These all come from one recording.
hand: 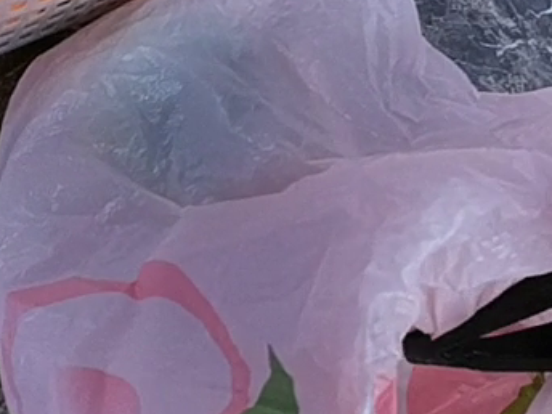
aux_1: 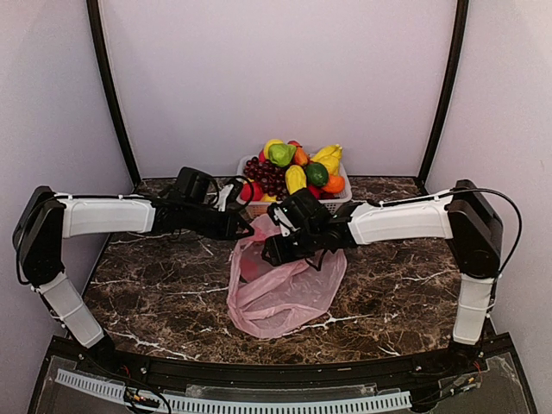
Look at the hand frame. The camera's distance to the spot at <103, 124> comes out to 17.3 cm.
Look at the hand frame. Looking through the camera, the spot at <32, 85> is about 18.1 cm away.
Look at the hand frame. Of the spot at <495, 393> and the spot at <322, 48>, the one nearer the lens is the spot at <495, 393>.
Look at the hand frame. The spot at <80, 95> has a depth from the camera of 17.0 cm.
